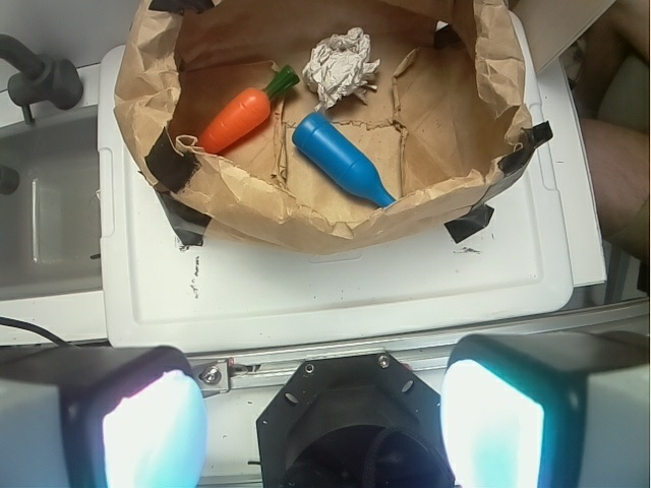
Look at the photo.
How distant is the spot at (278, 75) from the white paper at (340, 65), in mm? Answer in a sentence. Taking depth into account, the white paper at (340, 65) and the spot at (278, 75) are 53mm apart.
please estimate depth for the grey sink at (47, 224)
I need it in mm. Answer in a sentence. The grey sink at (47, 224) lies at roughly 345mm from the camera.
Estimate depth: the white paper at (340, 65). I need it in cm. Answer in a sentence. The camera is separated from the white paper at (340, 65) by 26.6cm.
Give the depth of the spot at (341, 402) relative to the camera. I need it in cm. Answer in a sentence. The estimated depth of the spot at (341, 402) from the camera is 23.9cm.
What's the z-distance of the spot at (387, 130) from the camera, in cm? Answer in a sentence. The estimated depth of the spot at (387, 130) from the camera is 29.9cm.
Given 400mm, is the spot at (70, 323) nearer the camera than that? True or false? True
